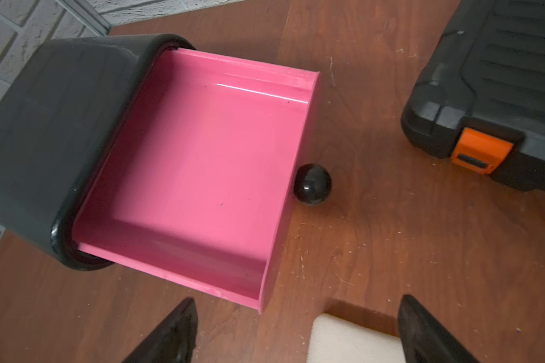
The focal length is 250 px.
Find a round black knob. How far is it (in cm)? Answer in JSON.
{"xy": [312, 181], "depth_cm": 18.1}
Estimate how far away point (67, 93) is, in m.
0.214
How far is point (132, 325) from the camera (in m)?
0.324
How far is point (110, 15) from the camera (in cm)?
62.9
